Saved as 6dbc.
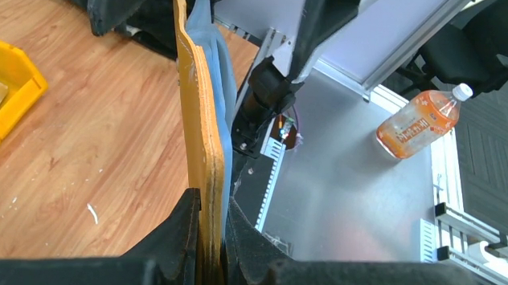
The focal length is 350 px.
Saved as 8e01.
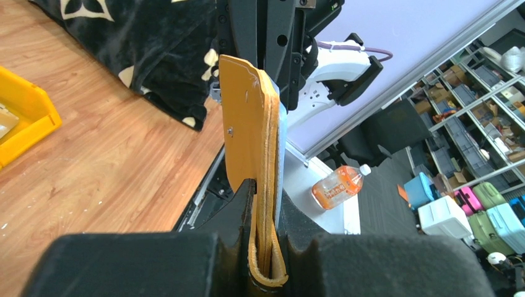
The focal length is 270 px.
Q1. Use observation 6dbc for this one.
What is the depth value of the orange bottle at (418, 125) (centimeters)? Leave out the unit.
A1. 71.8

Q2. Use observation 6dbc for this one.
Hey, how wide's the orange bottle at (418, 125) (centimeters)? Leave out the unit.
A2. 9.6

